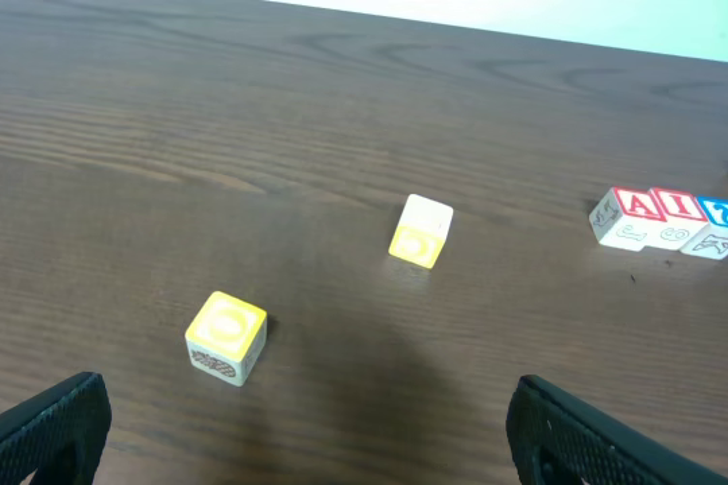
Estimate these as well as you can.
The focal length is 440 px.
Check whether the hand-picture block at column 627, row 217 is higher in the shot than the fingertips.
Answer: yes
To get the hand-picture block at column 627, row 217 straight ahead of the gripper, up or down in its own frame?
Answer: down
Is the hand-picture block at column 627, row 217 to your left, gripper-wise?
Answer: no
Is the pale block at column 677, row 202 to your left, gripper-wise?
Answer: no
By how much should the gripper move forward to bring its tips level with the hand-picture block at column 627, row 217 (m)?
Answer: 0.200m
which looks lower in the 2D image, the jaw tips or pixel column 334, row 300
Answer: the jaw tips
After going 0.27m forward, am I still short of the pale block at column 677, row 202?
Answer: no
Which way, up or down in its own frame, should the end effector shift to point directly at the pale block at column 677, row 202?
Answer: down
